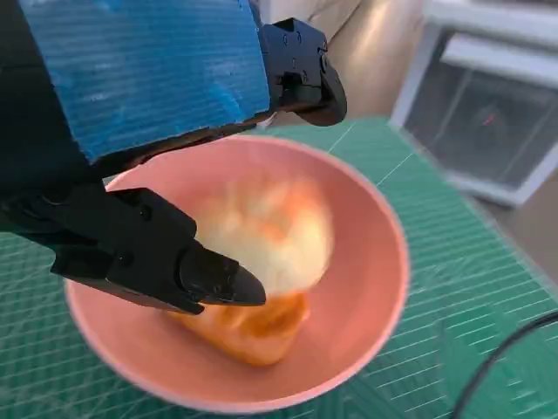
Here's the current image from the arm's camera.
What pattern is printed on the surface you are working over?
It has a grid of thin, light-coloured lines.
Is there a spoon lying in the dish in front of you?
No, there is no spoon in it.
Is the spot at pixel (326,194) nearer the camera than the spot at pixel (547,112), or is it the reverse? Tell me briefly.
The spot at pixel (326,194) is closer.
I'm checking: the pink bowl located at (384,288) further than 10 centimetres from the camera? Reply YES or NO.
YES
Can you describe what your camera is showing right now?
My black gripper, with blue tape on it, is over a pink bowl holding blurry, bread-like pieces on a green gridded mat, with a grey-and-white boxy object in the background and a dark cable at the lower right.
